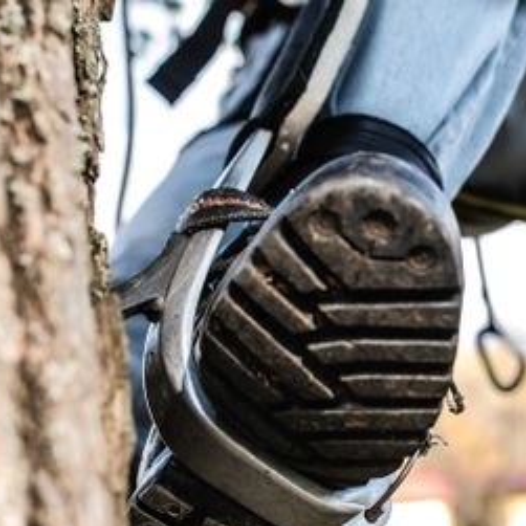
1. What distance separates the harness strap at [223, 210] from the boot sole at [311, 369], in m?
0.122 m
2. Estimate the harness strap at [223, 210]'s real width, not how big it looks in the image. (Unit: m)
0.023 m
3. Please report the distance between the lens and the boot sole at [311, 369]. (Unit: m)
1.020 m
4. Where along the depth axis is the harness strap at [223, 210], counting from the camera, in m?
1.068 m
